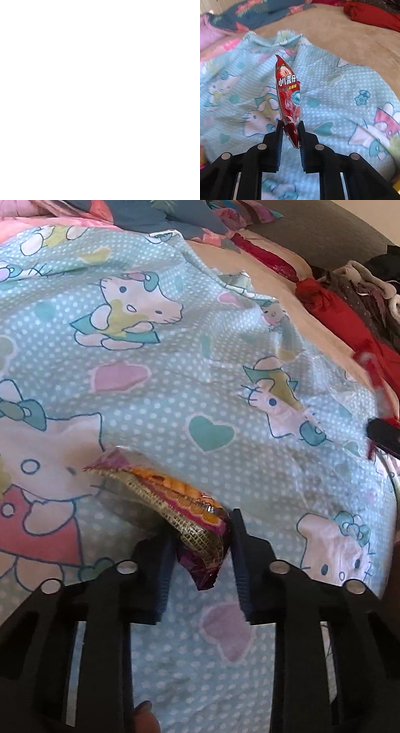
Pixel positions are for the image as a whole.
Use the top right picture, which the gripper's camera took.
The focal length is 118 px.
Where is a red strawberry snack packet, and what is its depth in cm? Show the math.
Position in the image: (288, 88)
Endpoints: (278, 102), (300, 100)
Apparent span = √((300 − 278)² + (102 − 100)²) = 22 px
Actual span ≈ 2.2 cm
Distance from the camera = focal length × actual span / apparent span = 118 × 2.2 / 22 = 11.8 cm
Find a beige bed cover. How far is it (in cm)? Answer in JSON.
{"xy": [358, 35], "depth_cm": 31.7}
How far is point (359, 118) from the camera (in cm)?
13.9
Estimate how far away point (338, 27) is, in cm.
38.2
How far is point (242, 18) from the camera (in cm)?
59.1
